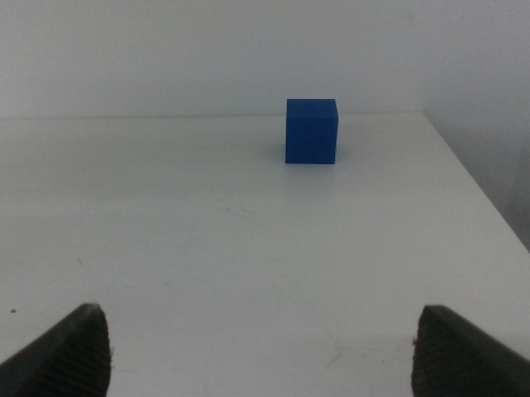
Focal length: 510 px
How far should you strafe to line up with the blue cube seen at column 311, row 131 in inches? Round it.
3 inches right

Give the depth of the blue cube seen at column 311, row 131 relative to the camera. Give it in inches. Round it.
20 inches

